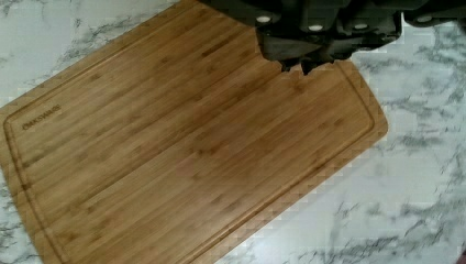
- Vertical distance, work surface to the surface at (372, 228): 0.0 cm
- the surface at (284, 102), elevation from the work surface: 1.6 cm
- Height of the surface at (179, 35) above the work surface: 1.6 cm
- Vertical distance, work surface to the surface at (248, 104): 1.5 cm
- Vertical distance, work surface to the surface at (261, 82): 1.6 cm
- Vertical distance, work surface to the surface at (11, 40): 0.0 cm
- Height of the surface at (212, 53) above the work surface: 1.6 cm
